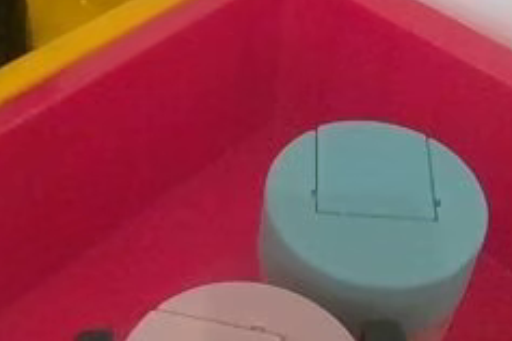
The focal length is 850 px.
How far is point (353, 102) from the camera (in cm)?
28.5
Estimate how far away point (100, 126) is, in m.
0.249
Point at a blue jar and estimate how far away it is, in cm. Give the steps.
Position in the image: (372, 221)
Opposite edges: (266, 182), (472, 267)
Size in the image = sqrt((472 - 266)**2 + (267 - 182)**2) = 223 px
Real size ~ 4.8 cm
Distance = focal length * real size / size in the image = 850 * 4.8 / 223 = 18.3 cm
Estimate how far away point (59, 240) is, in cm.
26.4
